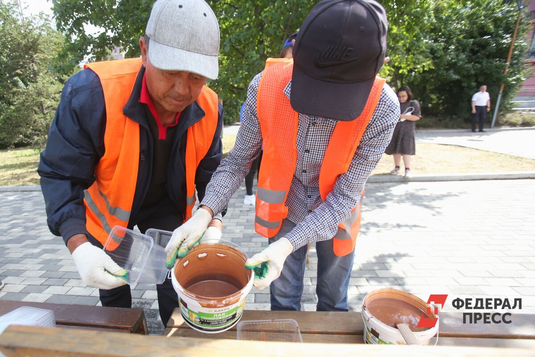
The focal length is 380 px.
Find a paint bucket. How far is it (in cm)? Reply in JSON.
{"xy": [211, 283], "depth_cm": 104.9}
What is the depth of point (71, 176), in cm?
111.2
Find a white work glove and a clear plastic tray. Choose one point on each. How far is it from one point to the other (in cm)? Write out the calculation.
White work glove: at (187, 236), depth: about 109.9 cm
Clear plastic tray: at (269, 330), depth: about 102.5 cm
Offset across the image: about 34.3 cm
Depth offset = 109.9 - 102.5 = 7.4 cm
Straight-line distance = sqrt(offset across the image^2 + depth offset^2) = sqrt(34.3^2 + 7.4^2) = 35.1 cm
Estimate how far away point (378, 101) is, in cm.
104.0
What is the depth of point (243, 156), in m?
1.245
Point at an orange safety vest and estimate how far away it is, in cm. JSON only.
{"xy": [286, 153], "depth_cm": 113.0}
